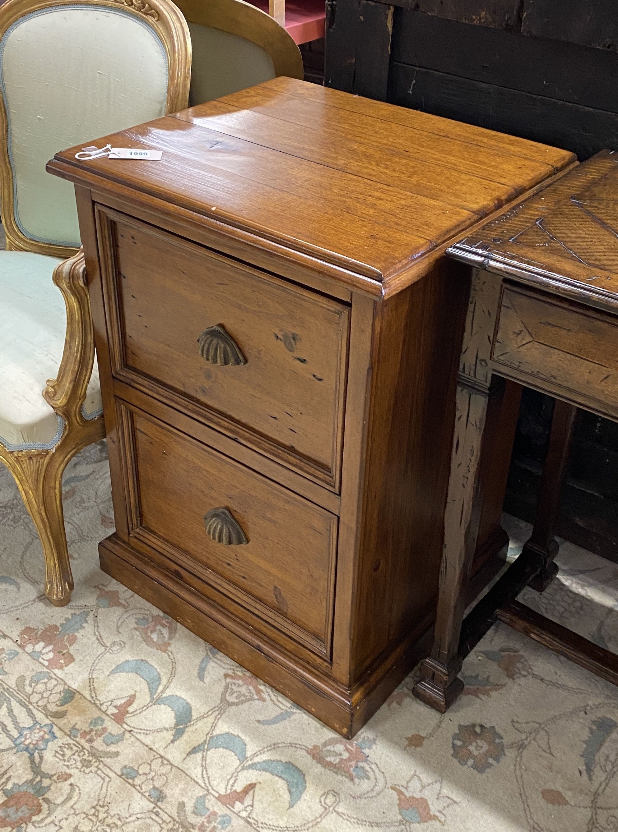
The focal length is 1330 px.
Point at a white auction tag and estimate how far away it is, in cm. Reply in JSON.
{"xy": [134, 153], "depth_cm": 208.5}
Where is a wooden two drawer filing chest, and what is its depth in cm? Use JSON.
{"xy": [288, 373], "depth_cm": 199.6}
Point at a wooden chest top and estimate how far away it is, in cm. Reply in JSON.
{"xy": [323, 177], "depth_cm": 201.3}
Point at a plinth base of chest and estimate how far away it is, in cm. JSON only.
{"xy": [266, 651], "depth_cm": 229.7}
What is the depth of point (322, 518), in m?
2.084
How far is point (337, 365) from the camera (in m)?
1.921
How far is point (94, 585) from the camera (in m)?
2.537
